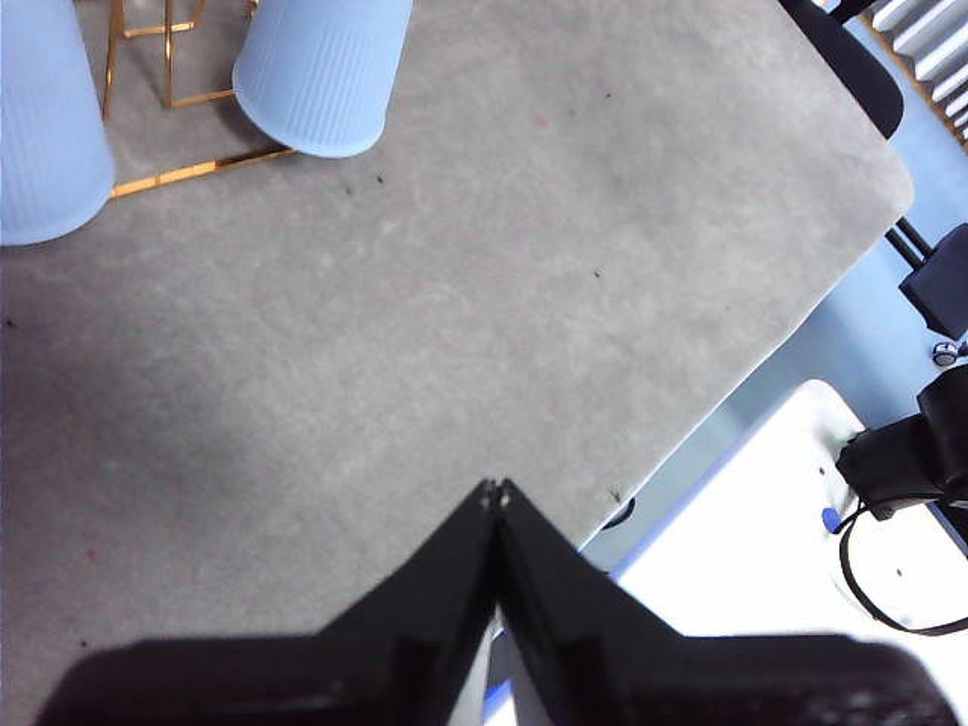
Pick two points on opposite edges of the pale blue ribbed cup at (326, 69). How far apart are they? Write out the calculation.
Real size ≈ 7.5 cm
Opposite edges: (242, 50), (392, 85)
Size in pixels = sqrt((392 - 242)^2 + (85 - 50)^2) = 154 px
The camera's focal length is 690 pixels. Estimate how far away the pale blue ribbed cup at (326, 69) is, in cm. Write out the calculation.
Depth = focal length * real size / size in pixels = 690 * 7.5 / 154 = 33.6 cm
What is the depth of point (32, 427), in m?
0.301
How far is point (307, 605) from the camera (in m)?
0.322
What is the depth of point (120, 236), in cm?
35.0
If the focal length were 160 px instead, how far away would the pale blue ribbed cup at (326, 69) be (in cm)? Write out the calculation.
Depth = focal length * real size / size in pixels = 160 * 7.5 / 154 = 7.8 cm
